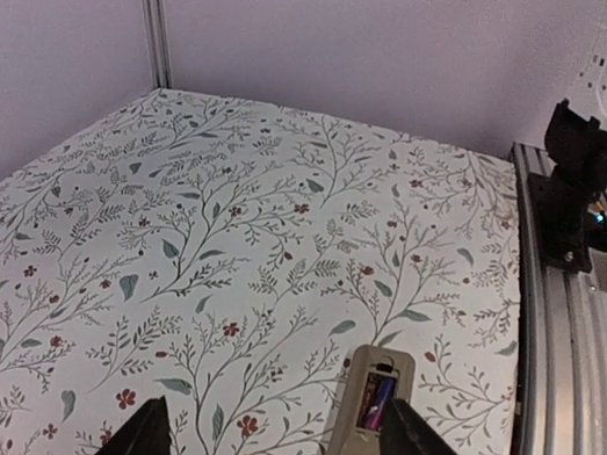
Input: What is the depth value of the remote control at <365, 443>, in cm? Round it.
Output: The depth of the remote control at <365, 443> is 23 cm.
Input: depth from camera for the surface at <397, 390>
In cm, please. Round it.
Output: The camera is separated from the surface at <397, 390> by 26 cm.
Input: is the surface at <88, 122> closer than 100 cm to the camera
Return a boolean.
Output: true
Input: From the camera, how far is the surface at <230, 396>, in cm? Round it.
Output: The camera sees the surface at <230, 396> at a depth of 27 cm.
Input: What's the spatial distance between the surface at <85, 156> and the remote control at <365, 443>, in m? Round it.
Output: As the crow flies, the surface at <85, 156> to the remote control at <365, 443> is 0.55 m.
